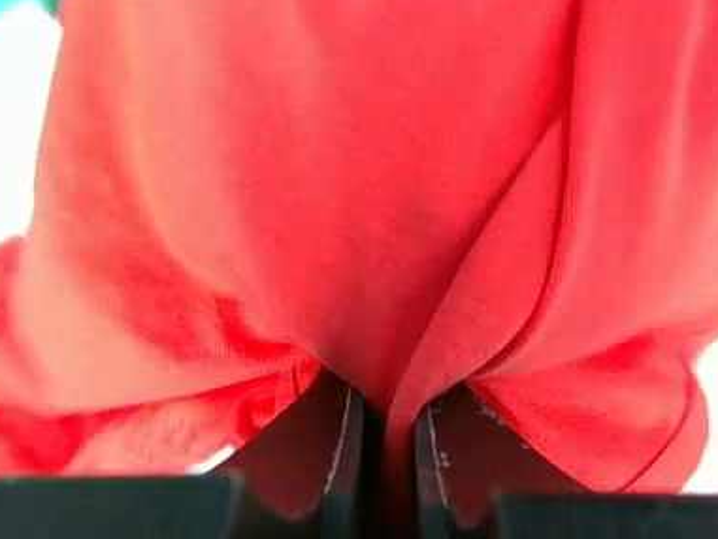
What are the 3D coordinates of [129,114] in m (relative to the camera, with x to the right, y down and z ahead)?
(-0.046, -0.031, 0.150)

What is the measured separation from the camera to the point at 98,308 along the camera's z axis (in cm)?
15.9

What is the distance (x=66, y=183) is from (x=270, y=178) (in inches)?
1.83

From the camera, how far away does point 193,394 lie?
6.44 inches

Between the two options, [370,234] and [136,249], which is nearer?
[370,234]

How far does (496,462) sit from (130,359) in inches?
4.00

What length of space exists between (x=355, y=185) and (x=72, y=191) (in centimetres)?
6.2

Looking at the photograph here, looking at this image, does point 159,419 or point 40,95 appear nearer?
point 159,419

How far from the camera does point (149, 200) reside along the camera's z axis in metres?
0.151

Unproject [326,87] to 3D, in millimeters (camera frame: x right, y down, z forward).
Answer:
(-6, -34, 136)

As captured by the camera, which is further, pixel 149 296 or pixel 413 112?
pixel 149 296

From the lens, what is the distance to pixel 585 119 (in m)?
0.136

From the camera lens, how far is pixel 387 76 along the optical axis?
0.135m

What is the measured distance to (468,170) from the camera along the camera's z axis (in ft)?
0.445

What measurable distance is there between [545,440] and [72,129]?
0.119 meters

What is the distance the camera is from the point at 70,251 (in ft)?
0.519

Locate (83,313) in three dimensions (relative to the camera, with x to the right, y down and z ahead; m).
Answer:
(-0.059, 0.009, 0.161)

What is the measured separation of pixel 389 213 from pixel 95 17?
0.070 metres

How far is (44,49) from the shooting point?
27.2cm

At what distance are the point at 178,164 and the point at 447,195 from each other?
0.176 ft

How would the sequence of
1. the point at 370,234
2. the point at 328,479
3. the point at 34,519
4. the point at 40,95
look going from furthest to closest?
the point at 40,95 > the point at 370,234 > the point at 328,479 > the point at 34,519

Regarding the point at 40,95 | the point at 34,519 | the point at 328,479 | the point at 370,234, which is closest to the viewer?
the point at 34,519

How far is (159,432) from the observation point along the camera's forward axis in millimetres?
175
